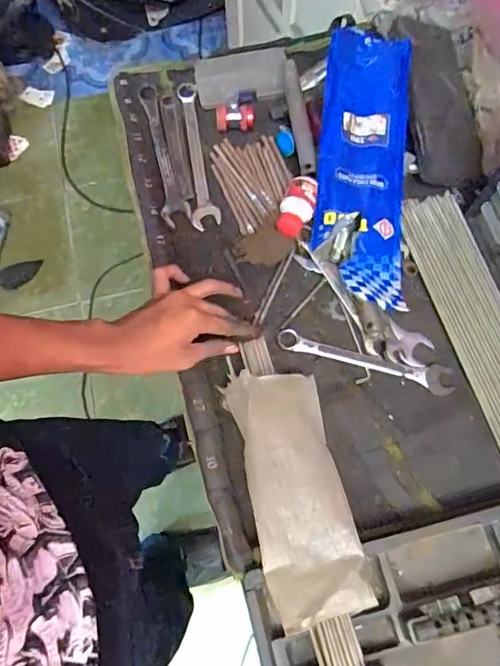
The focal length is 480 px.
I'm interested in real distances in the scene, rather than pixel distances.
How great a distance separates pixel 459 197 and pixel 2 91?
152.6 centimetres

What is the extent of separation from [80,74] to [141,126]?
1.20 metres

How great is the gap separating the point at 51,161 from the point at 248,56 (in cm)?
110.1

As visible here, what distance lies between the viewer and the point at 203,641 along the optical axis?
1.18 m

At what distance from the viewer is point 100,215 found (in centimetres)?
142.9

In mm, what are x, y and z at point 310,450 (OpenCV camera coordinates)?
(58, 114, 468)

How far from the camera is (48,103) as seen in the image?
1580mm

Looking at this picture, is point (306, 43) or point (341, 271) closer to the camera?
point (341, 271)

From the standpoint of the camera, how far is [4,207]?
1.43 meters

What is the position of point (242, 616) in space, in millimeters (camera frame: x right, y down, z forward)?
(-19, 699, 1189)

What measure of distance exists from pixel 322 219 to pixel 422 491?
0.32m

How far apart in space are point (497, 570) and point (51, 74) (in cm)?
183.6

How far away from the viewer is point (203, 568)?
110.7 cm

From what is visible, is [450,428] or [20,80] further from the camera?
[20,80]

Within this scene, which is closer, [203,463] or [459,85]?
[203,463]

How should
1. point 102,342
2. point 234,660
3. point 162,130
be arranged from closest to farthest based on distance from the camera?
point 102,342, point 162,130, point 234,660

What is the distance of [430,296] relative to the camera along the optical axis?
0.57 m

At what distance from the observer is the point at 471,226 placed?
0.59m

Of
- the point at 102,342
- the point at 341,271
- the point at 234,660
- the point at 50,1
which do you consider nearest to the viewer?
the point at 102,342

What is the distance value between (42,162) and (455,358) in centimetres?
144.6

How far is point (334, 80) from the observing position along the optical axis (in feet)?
1.92

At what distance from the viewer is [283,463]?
461 mm

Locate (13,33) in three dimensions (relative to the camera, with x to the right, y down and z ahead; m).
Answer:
(-0.747, -0.948, 1.524)
